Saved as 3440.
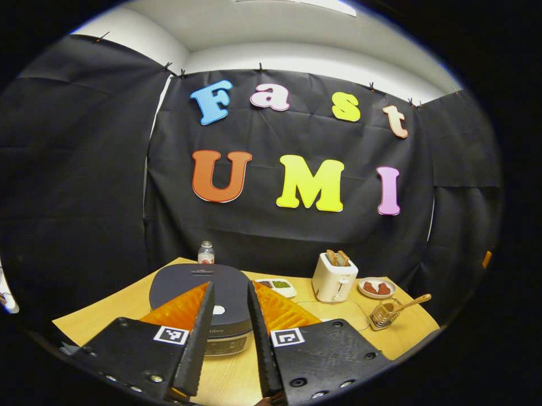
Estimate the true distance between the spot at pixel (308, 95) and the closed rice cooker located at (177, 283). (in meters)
Approx. 1.099 meters
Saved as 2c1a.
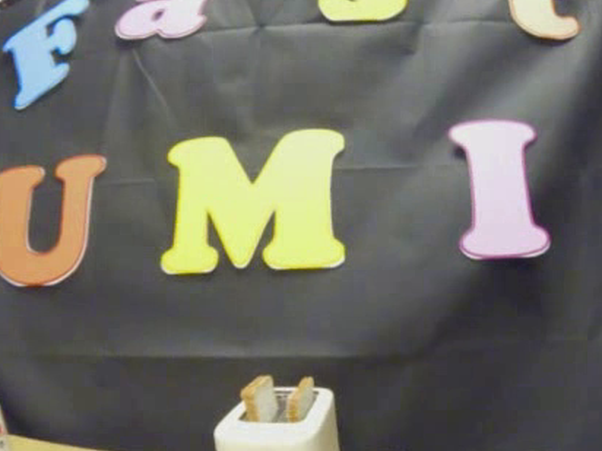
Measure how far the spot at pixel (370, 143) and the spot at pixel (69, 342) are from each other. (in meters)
Approx. 0.759 meters
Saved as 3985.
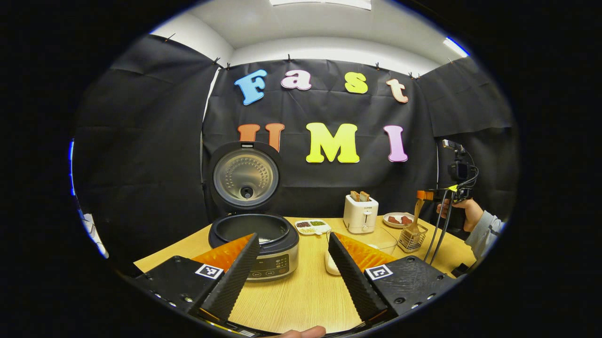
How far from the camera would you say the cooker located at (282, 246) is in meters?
Approx. 0.255 meters
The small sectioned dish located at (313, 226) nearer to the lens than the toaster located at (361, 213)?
No
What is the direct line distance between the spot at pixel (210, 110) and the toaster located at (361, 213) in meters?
Approx. 1.152 meters
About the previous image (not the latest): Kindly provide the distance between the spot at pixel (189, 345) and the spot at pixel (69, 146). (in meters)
Approx. 0.580 meters
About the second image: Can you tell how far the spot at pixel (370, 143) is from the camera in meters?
Approx. 0.903 meters
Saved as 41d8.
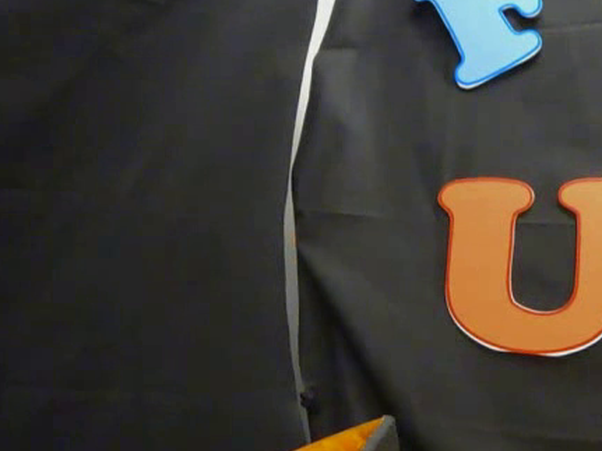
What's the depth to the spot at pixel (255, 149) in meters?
Approx. 0.740 meters
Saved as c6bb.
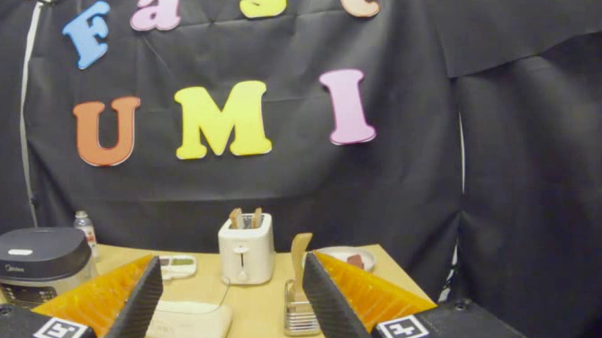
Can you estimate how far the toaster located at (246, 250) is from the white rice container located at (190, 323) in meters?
Approx. 0.269 meters
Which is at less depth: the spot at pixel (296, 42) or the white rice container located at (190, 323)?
The white rice container located at (190, 323)
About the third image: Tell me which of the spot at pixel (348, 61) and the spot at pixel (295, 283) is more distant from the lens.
The spot at pixel (348, 61)
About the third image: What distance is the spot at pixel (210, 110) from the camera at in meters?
Approx. 0.844 meters
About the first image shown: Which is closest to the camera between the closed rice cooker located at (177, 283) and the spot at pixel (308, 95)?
The closed rice cooker located at (177, 283)
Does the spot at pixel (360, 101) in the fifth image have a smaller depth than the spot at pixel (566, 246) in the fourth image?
No
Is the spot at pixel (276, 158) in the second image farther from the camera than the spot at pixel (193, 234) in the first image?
Yes
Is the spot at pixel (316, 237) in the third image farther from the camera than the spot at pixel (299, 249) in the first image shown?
No
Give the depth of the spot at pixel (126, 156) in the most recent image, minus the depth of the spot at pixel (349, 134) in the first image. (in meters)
0.139 meters
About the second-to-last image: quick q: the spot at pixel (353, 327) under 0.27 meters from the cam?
No
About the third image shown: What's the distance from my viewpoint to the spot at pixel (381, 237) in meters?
Approx. 0.457 meters
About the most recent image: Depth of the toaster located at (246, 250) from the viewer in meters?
Approx. 0.679 meters
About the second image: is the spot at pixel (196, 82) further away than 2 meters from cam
No
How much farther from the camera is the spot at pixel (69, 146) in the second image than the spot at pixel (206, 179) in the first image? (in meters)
0.164 meters
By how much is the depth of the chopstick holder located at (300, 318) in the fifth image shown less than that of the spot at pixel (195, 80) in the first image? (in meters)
0.316 meters
